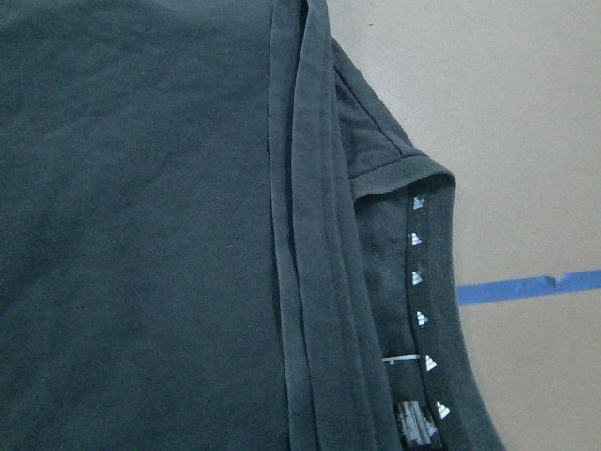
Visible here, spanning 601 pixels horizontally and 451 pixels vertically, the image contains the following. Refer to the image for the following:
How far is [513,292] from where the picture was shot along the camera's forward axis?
0.215m

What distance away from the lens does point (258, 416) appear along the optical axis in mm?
179

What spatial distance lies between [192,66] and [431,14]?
166mm

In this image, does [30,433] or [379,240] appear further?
[379,240]

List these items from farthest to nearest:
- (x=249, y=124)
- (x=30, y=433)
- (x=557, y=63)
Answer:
(x=557, y=63) > (x=249, y=124) > (x=30, y=433)

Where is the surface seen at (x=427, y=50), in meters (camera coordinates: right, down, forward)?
(0.082, -0.113, 0.283)

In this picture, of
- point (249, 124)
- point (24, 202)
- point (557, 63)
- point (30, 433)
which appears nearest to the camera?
point (30, 433)

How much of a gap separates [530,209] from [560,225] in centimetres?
1.8

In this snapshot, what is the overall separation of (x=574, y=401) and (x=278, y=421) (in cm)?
13.3

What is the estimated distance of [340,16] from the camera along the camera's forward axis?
11.47 inches

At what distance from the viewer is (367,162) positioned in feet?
0.767

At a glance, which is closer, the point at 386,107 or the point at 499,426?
the point at 499,426

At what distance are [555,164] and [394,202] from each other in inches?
4.05

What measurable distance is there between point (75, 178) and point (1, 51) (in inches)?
4.05

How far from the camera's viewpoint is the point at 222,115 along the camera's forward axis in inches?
9.61

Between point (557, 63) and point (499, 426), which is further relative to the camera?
point (557, 63)

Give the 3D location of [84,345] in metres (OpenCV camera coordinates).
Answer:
(-0.093, 0.052, 0.187)

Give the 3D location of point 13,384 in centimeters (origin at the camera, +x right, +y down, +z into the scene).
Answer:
(-11.8, 6.6, 17.8)

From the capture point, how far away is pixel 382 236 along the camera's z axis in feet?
0.711

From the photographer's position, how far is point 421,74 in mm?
273

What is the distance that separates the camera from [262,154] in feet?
0.769

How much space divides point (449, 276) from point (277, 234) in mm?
86

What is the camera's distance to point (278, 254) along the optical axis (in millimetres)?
209
